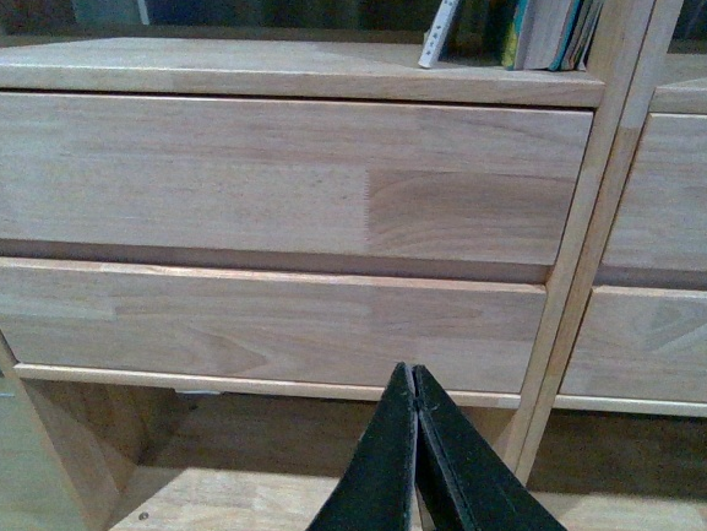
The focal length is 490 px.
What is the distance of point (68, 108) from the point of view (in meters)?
0.382

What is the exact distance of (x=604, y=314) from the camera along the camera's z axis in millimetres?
442

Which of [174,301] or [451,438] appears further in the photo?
[174,301]

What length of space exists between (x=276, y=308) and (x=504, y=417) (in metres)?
0.298

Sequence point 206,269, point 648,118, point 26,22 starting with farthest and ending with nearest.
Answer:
1. point 26,22
2. point 206,269
3. point 648,118

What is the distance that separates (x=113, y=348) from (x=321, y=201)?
0.942 feet

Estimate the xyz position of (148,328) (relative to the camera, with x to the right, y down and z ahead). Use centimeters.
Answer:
(-20.5, 6.3, 49.2)

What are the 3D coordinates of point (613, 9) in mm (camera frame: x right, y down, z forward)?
(180, -177, 336)

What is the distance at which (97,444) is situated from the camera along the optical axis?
0.696m

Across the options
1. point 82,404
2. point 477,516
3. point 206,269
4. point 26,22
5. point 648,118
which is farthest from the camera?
point 82,404

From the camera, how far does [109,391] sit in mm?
715

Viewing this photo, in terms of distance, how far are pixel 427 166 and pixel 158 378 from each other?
36.4cm

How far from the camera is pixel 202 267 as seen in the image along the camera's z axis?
463 millimetres

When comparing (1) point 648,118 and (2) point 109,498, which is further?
(2) point 109,498

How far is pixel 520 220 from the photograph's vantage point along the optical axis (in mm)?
396

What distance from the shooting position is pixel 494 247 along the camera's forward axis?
0.410 m

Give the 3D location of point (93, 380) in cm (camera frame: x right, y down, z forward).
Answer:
(-28.5, 12.6, 53.6)

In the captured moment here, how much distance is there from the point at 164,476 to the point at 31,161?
590mm

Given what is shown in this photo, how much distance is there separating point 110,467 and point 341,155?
0.637 m

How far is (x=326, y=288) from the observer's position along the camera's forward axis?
44.7 cm

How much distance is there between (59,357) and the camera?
527mm

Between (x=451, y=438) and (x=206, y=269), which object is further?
(x=206, y=269)

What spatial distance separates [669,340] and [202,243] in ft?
1.449
